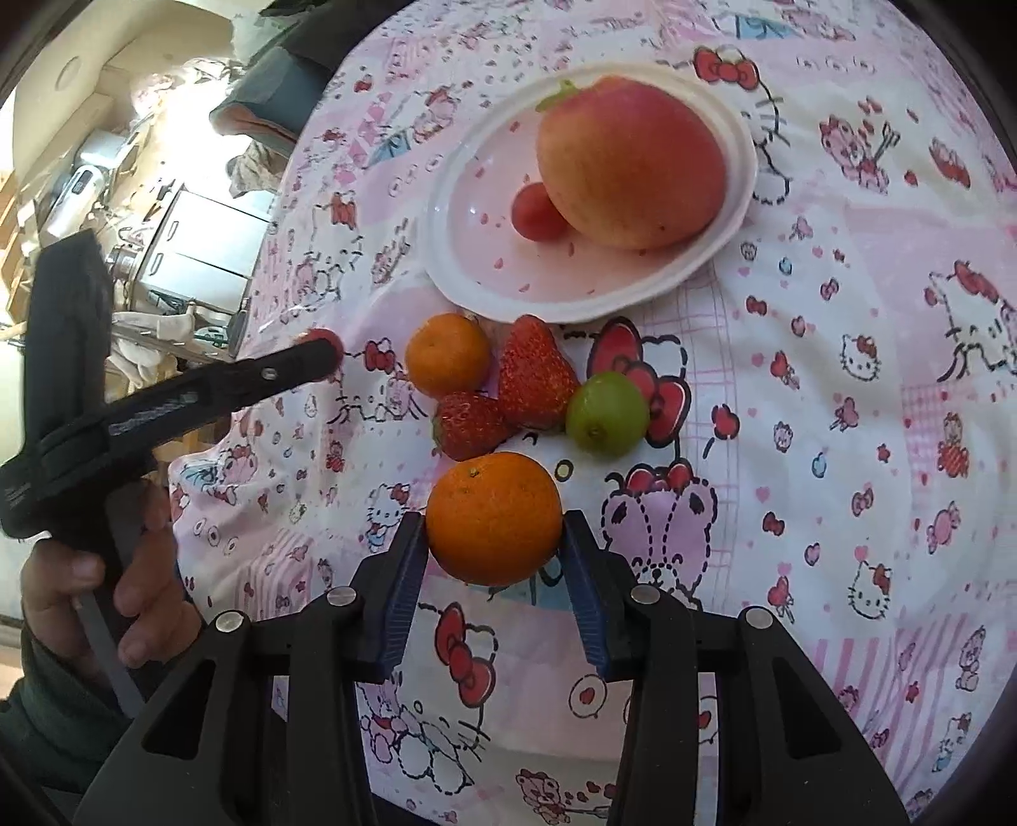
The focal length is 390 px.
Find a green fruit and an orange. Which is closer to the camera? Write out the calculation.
Green fruit: at (609, 411), depth: about 13.1 cm
Orange: at (492, 517), depth: about 10.6 cm
Comparison: 10.6 < 13.1
Answer: orange
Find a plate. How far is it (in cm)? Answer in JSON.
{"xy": [485, 268], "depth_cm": 21.1}
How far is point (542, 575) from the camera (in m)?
0.147
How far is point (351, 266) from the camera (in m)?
0.299
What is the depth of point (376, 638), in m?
0.065
